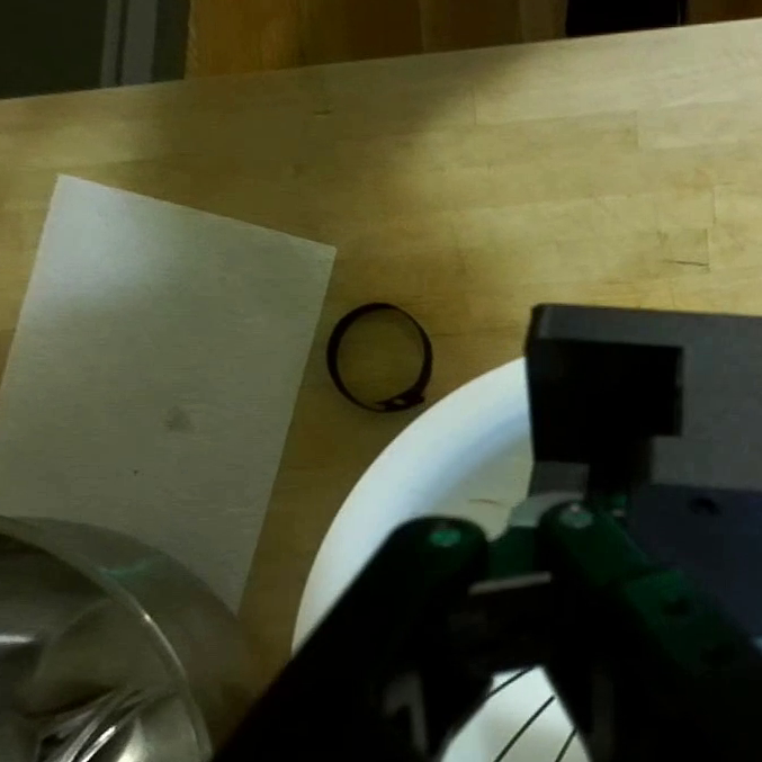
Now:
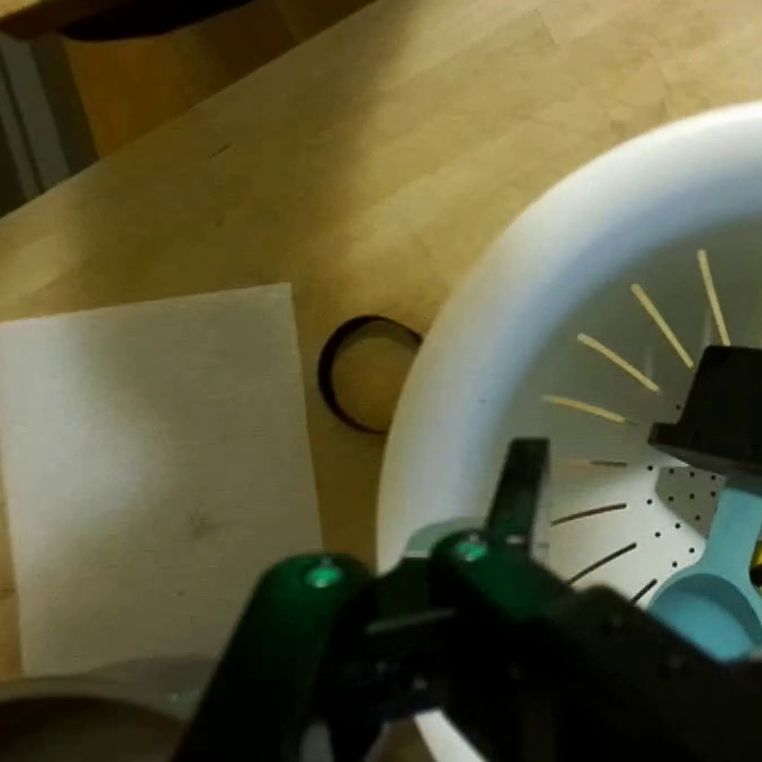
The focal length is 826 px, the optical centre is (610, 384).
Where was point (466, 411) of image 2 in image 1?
[449, 450]
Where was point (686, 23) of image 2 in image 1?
[750, 175]
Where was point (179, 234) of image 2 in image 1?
[259, 167]
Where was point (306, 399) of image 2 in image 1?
[312, 350]
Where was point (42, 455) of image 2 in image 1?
[63, 303]
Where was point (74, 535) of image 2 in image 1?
[64, 383]
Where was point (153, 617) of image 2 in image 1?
[105, 480]
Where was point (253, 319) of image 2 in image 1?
[294, 265]
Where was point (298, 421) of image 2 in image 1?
[297, 366]
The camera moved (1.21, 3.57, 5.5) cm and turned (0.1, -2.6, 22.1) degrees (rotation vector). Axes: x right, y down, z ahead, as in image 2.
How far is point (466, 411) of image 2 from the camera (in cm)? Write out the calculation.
In image 1: (449, 450)
Lens distortion: small
With the camera's turn undone = (449, 450) rotated by (-0.1, 2.6, -22.1) degrees = (523, 499)
Shift in y = 499 - 411 = 88 px
Pixels from centre = 499 - 384 = 115 px
Depth = (focal length * move down - pixels from centre * move ahead) / shift = (826 * 3.57 - 115 * 5.5) / 88 = (2948.82 - 632.5) / 88 = 2316.32 / 88 = 26.3 cm
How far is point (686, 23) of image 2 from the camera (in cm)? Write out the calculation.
In image 1: (750, 175)
Lens distortion: small
With the camera's turn undone = (750, 175) rotated by (-0.1, 2.6, -22.1) degrees = (698, 130)
Shift in y = 130 - 23 = 107 px
Pixels from centre = 130 - 384 = -254 px
Depth = (focal length * move down - pixels from centre * move ahead) / shift = (826 * 3.57 - (-254) * 5.5) / 107 = (2948.82 - (-1397)) / 107 = 4345.82 / 107 = 40.6 cm
